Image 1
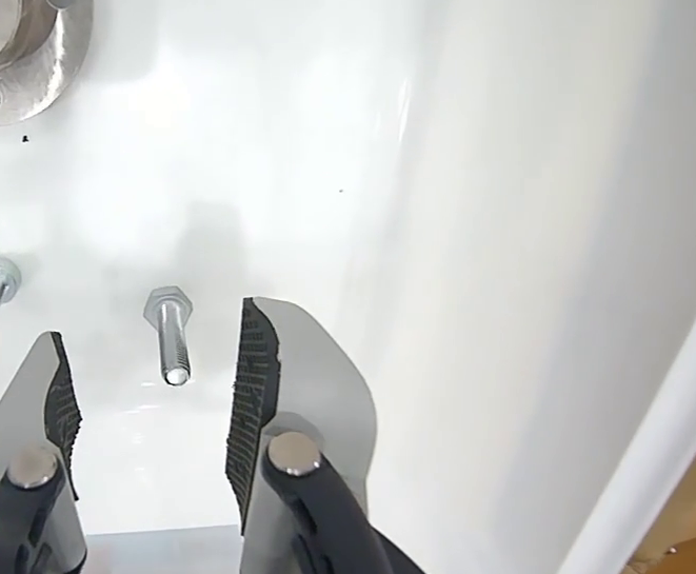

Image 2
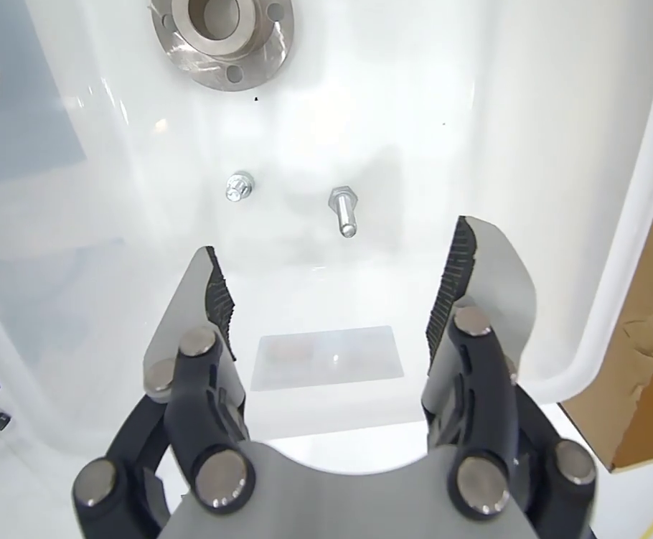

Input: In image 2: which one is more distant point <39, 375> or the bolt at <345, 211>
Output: It's the bolt at <345, 211>.
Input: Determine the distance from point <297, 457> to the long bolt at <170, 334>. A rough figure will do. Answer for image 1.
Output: Just about 3 inches.
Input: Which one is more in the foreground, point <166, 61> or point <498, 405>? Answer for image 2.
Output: Point <498, 405> is closest.
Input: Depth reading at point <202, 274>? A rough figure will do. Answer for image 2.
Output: Close to 4 inches.
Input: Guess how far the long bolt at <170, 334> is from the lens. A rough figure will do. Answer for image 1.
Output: Depth: 5 inches.
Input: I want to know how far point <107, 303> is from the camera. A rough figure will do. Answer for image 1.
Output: Estimated at 6 inches.
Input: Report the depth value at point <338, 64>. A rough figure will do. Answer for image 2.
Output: 6 inches from the camera.
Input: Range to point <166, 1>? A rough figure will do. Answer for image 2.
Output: It's 5 inches away.
